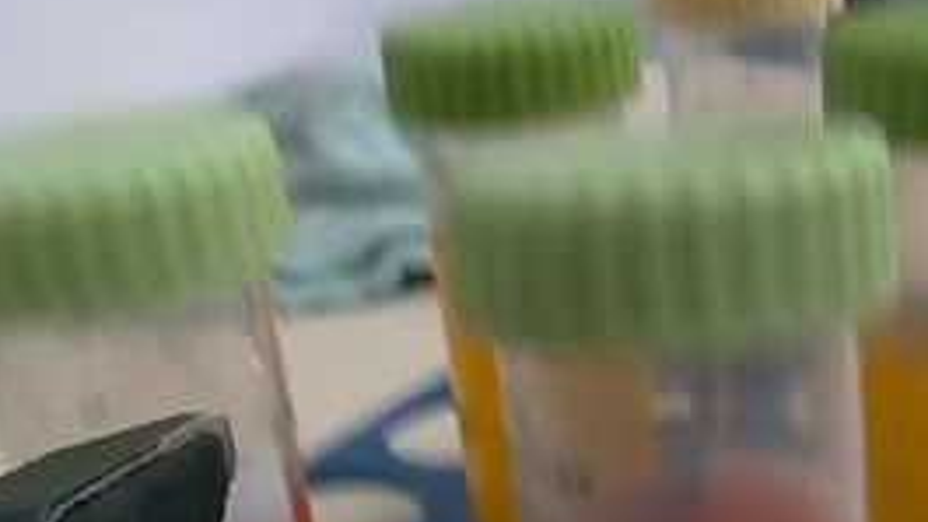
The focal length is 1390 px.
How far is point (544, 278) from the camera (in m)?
0.10
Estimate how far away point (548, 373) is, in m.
0.10
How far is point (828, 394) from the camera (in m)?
0.10
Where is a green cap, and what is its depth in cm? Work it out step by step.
Pixel: (737, 232)
Edges: (454, 262), (894, 224)
Apparent size = √((894 − 454)² + (262 − 224)²) = 442 px
True size ≈ 3.2 cm
Distance from the camera = focal length × true size ÷ apparent size = 1390 × 3.2 ÷ 442 = 10.1 cm
